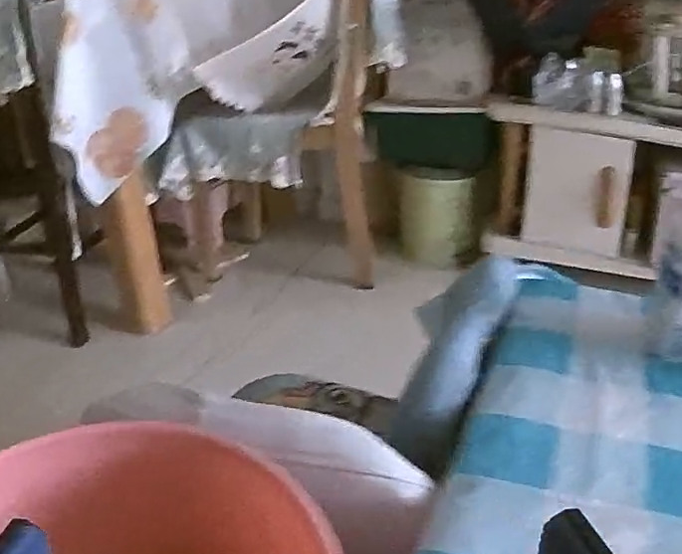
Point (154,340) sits 1.33 metres from the camera.
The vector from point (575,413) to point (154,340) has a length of 1.14 metres.
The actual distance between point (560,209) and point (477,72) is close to 0.39 metres.
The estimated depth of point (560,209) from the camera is 1.35 metres.
